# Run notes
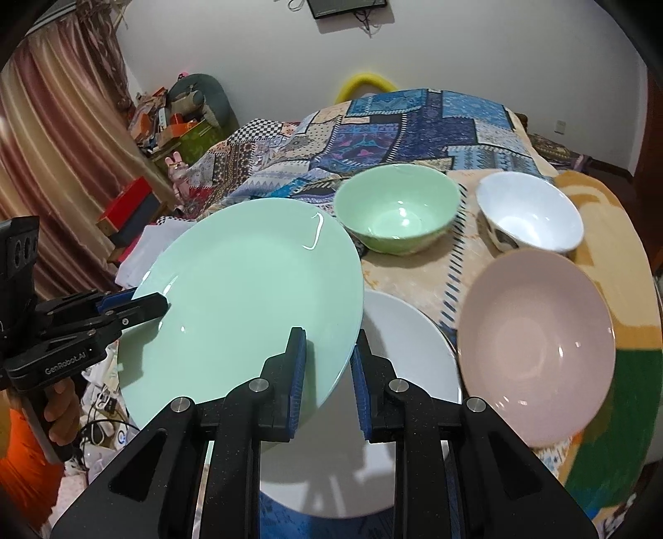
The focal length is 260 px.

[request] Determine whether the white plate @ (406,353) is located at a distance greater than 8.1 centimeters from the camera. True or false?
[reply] true
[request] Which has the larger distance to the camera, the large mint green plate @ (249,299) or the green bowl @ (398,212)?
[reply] the green bowl
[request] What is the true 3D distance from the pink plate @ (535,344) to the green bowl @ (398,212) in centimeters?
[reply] 22.8 centimeters
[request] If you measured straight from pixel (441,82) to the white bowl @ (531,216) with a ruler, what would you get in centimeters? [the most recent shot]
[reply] 132.3 centimeters
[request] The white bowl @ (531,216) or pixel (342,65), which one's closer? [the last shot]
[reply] the white bowl @ (531,216)
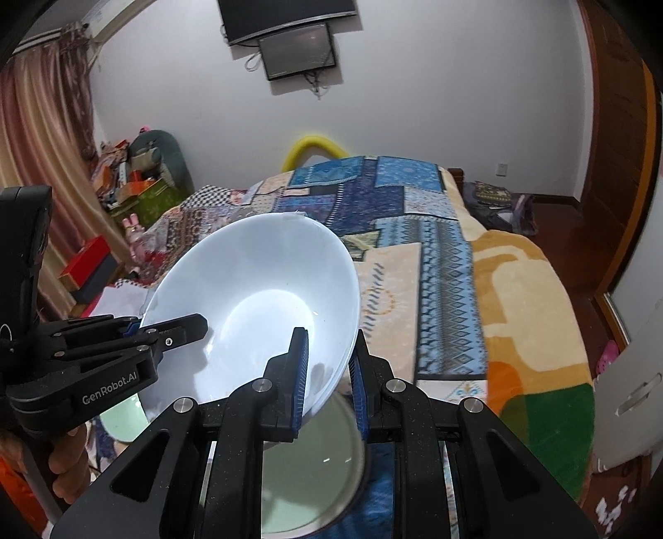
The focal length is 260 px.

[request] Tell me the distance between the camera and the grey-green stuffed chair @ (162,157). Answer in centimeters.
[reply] 133.6 centimeters
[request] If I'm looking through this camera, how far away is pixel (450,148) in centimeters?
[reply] 132.6 centimeters
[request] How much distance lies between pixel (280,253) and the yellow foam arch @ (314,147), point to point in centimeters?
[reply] 145.6 centimeters
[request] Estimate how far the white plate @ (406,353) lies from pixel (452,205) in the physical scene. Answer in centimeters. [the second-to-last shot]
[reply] 16.1 centimeters
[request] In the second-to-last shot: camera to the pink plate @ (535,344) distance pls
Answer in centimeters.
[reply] 16.6 centimeters
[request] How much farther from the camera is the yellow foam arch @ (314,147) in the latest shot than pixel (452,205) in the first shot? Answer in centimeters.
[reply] 117.3 centimeters
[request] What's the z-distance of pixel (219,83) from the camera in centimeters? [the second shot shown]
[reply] 115.2 centimeters
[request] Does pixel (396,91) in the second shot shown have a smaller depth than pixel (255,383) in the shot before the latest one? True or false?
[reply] false
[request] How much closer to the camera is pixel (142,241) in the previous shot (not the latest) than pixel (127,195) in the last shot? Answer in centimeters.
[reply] 42.0 centimeters
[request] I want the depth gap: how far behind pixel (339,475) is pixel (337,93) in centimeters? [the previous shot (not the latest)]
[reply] 110.4 centimeters
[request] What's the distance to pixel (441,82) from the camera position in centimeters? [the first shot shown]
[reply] 102.0 centimeters
